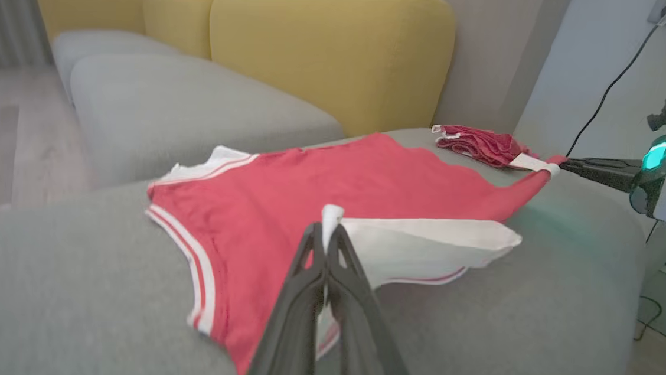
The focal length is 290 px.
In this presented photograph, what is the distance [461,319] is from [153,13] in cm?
251.2

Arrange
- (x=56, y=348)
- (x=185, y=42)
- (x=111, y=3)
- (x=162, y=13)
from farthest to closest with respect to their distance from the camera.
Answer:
(x=111, y=3)
(x=162, y=13)
(x=185, y=42)
(x=56, y=348)

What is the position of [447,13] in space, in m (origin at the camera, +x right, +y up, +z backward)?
(0.309, 0.471, -0.810)

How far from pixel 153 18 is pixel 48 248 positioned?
2329 millimetres

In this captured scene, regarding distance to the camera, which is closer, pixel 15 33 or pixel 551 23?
pixel 551 23

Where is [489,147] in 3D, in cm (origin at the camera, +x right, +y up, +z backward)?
(27.3, 6.9, -51.4)

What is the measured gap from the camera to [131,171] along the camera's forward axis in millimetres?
501

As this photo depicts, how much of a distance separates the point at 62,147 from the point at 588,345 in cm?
167.3

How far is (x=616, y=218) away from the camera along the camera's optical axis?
454mm

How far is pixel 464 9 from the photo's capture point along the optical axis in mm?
858

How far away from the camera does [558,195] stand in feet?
1.554

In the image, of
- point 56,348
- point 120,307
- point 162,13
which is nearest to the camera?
point 56,348

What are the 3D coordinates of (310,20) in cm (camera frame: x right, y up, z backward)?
(-6.7, 50.3, -89.7)

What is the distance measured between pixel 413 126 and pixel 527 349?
77.8 cm

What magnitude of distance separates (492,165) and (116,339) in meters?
0.560

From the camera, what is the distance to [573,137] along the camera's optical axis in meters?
0.928

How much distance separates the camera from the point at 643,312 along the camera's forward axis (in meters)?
0.293

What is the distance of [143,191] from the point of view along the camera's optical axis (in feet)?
1.072

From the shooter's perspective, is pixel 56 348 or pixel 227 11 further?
pixel 227 11

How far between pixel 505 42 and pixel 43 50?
137.07 inches

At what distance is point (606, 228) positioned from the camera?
0.413m

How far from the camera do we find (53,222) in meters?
0.258

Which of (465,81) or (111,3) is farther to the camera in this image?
(111,3)
